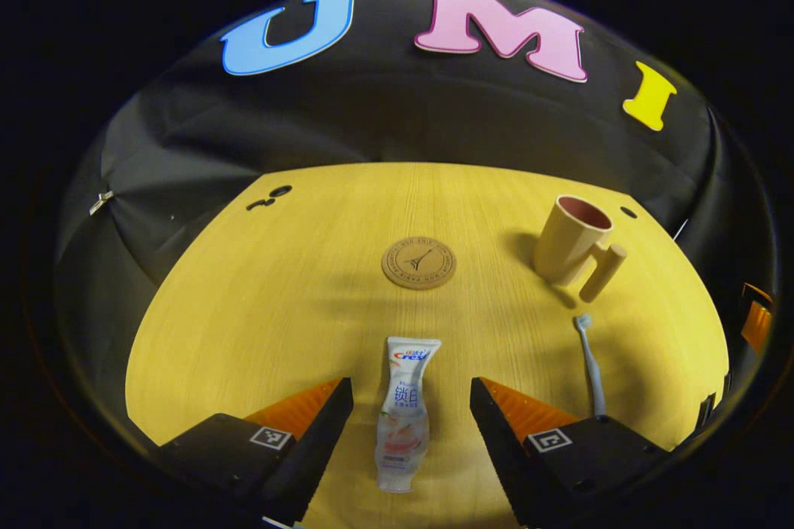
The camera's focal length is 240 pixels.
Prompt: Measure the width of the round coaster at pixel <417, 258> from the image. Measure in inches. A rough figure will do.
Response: 4 inches.

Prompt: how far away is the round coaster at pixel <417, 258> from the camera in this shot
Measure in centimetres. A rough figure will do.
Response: 30 centimetres.

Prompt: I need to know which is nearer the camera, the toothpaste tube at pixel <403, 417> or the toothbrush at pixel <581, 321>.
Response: The toothpaste tube.

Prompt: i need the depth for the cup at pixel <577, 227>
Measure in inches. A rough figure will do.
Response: 8 inches.

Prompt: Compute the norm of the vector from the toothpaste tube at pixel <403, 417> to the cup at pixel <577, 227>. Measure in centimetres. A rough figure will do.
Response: 26 centimetres.

